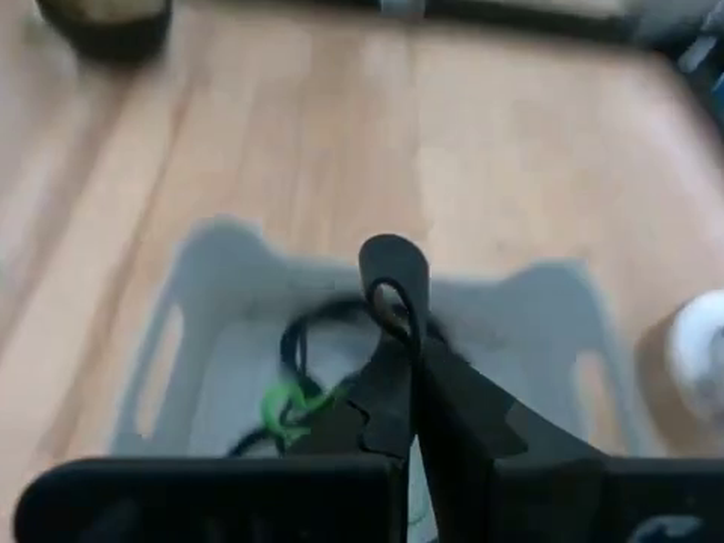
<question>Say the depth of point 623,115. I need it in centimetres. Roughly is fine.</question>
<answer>48 cm</answer>
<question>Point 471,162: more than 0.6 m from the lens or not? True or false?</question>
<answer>false</answer>
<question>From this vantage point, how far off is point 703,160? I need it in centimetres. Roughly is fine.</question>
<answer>45 cm</answer>
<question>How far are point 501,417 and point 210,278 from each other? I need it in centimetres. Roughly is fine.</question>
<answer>19 cm</answer>
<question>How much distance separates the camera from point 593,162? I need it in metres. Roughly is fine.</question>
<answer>0.42 m</answer>
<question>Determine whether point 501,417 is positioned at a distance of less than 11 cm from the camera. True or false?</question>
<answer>true</answer>
